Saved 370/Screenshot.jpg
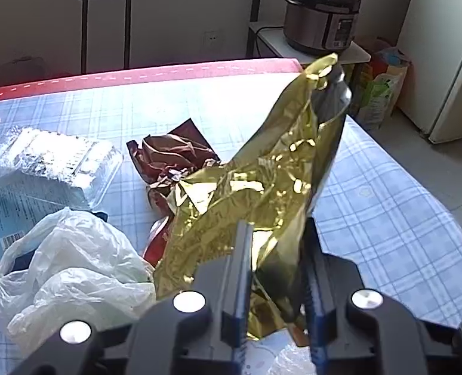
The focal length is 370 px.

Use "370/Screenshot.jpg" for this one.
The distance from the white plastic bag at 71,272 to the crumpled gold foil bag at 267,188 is 21.4cm.
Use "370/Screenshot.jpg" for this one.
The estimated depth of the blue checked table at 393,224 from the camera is 41.2cm.
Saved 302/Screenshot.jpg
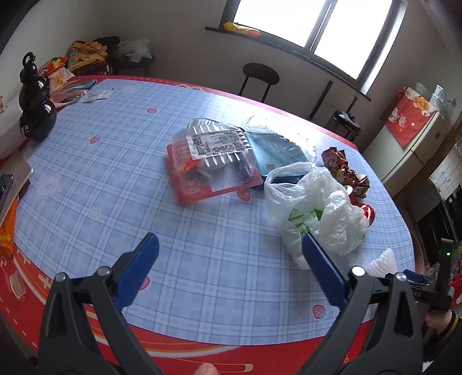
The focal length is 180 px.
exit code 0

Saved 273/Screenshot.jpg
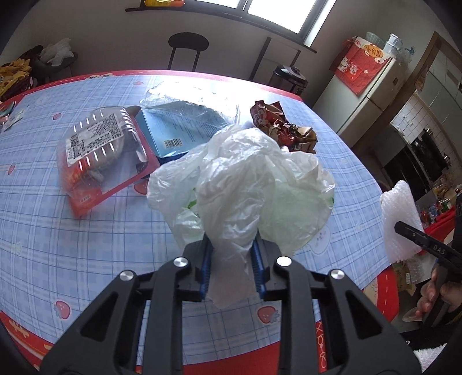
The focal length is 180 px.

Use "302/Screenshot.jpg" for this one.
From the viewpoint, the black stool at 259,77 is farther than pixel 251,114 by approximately 51.8cm.
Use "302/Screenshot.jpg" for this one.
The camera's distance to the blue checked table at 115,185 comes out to 24.3cm.
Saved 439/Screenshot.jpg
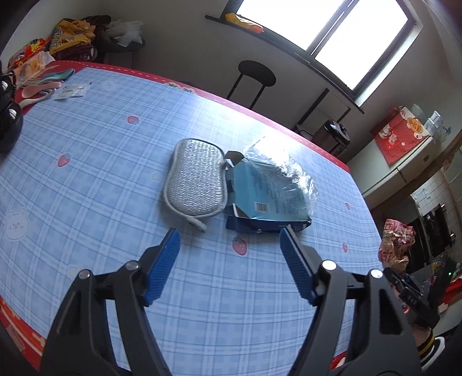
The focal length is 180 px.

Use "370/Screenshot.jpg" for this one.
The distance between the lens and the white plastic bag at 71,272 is 27.6cm.
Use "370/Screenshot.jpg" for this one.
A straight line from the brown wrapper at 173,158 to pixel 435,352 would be 37.6cm long.
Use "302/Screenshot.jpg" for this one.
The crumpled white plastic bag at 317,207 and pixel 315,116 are 149.8cm apart.
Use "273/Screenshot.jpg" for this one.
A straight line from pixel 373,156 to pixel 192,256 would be 380.3cm long.
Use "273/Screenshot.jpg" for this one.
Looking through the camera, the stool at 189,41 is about 78.1cm away.
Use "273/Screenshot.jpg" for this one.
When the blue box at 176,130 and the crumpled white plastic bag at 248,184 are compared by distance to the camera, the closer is the crumpled white plastic bag.
